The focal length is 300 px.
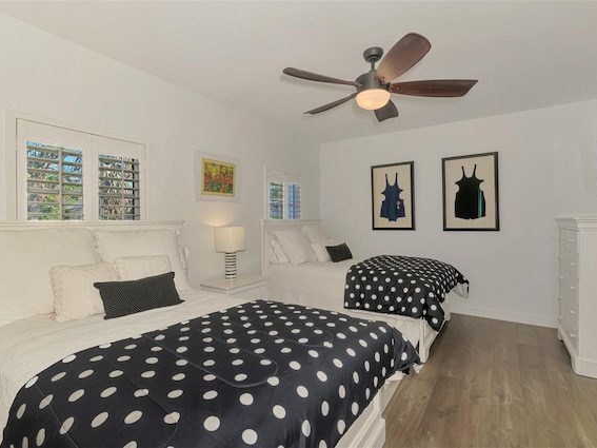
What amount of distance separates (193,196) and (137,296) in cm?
147

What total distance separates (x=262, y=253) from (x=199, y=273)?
0.94 m

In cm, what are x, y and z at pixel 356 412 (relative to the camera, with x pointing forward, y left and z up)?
(125, -24, -77)

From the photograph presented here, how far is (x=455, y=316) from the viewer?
3.93 meters

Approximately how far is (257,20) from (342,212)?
3.40 meters

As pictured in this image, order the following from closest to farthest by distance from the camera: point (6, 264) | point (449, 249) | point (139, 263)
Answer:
point (6, 264) < point (139, 263) < point (449, 249)

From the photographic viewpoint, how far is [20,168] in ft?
6.60

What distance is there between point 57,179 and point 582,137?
5.02m

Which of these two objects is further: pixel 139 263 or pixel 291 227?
pixel 291 227

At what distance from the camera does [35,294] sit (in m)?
1.72

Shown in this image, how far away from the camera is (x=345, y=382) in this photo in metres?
1.22

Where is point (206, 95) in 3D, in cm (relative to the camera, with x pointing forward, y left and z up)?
(320, 96, 134)

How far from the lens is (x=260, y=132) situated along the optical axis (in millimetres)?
3993

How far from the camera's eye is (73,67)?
2.25m

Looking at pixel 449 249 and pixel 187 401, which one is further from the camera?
pixel 449 249

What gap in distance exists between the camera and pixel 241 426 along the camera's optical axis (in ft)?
2.79

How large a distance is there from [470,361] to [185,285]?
99.4 inches

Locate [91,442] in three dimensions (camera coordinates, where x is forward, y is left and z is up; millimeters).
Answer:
(802, 542, -570)

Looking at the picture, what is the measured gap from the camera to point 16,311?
166 centimetres

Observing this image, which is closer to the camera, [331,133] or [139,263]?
[139,263]

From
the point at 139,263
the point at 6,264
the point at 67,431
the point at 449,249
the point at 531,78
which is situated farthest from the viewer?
the point at 449,249

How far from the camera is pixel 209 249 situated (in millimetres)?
3269

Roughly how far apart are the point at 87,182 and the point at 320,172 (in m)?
3.57
